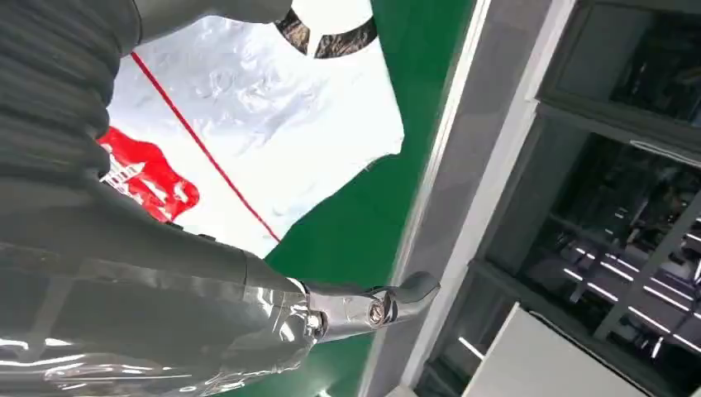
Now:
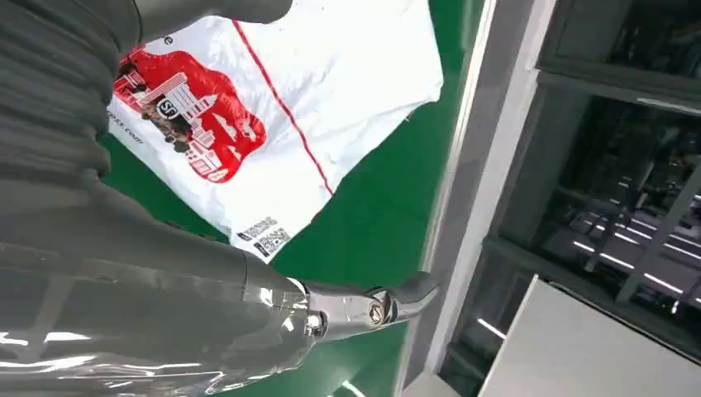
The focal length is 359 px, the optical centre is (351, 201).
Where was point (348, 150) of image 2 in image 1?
[297, 201]
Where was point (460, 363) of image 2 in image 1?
[436, 380]
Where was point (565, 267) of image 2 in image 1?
[547, 297]
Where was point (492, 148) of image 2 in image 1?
[486, 171]
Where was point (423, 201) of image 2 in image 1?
[388, 239]
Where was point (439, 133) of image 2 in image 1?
[407, 177]
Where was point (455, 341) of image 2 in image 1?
[433, 358]
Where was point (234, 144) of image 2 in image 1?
[164, 205]
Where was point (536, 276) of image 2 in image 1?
[517, 304]
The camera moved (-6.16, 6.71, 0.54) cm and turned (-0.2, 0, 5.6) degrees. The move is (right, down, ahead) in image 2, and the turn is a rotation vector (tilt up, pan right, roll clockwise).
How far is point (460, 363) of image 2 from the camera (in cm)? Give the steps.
Same point in image 1: (436, 380)
Lens distortion: small
Corrected for the turn = (436, 380) rotated by (0.2, 0, -5.6) degrees = (453, 369)
Parallax in x = 453 - 460 = -7 px, too small to triangulate
Depth by eye: about 351.0 cm
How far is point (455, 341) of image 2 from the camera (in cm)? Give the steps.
Same point in image 1: (433, 358)
Lens distortion: small
Corrected for the turn = (433, 358) rotated by (0.2, 0, -5.6) degrees = (448, 348)
Parallax in x = 448 - 455 = -7 px, too small to triangulate
Depth by eye: about 355.7 cm
